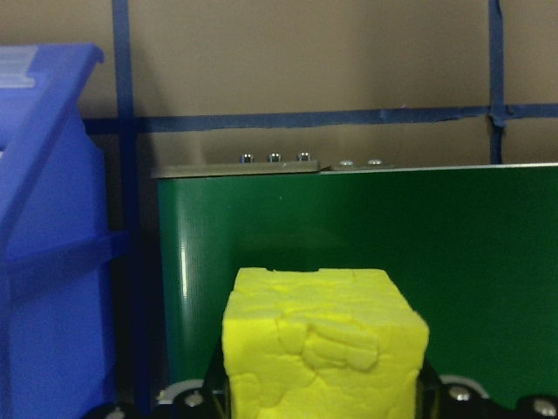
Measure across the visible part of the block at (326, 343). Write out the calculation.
Real span ≈ 6.1 cm
Edge pixels: (222, 343), (426, 343)
Apparent span = 426 − 222 = 204 px
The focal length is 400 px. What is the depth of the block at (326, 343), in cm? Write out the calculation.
Distance = focal length × real span ÷ apparent span = 400 × 6.1 ÷ 204 = 12.0 cm
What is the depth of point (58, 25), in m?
0.249
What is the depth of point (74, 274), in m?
0.186
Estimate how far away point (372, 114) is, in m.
0.263
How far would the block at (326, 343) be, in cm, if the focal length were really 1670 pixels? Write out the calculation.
Distance = focal length × real span ÷ apparent span = 1670 × 6.1 ÷ 204 = 49.9 cm
